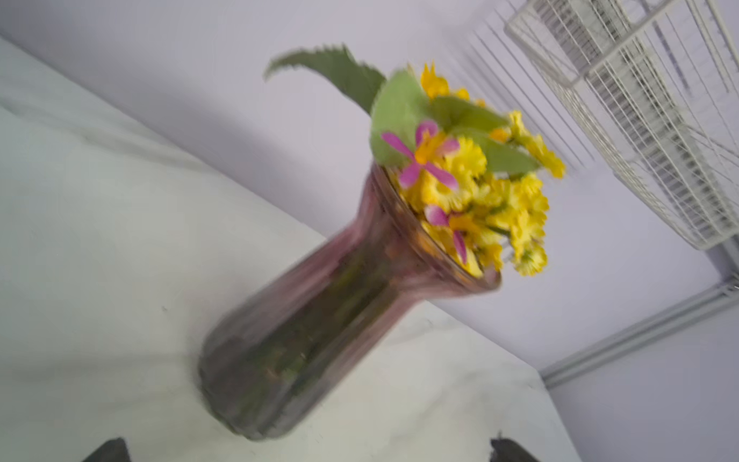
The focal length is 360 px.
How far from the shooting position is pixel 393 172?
0.600 feet

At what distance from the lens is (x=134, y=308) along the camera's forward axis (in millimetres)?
260

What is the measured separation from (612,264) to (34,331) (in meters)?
0.82

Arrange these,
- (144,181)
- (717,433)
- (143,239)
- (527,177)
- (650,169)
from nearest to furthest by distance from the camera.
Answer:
(527,177) → (143,239) → (144,181) → (650,169) → (717,433)

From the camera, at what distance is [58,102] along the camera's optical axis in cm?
32.5

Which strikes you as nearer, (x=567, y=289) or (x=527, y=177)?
(x=527, y=177)

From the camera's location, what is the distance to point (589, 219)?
2.110ft

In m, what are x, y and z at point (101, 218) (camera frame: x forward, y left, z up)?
(0.285, 0.234, 0.010)

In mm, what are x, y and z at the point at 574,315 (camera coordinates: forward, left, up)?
(797, -404, -162)

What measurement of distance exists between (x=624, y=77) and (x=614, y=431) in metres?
0.65

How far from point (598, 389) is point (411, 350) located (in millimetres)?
556

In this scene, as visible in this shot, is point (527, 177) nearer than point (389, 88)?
No

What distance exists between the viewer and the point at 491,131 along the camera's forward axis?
183 mm

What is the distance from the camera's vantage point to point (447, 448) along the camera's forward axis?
17.81 inches

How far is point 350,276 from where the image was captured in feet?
0.68

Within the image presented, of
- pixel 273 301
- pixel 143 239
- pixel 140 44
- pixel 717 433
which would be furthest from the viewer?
pixel 717 433

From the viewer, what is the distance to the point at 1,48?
31.3 cm

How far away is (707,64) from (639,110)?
0.09 m

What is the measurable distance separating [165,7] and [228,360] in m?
0.35

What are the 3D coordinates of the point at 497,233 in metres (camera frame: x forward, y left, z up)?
(0.201, -0.064, -0.002)

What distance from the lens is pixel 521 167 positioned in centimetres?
18.8

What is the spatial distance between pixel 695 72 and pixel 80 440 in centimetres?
70.6

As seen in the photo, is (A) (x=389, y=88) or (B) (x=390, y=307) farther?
(B) (x=390, y=307)
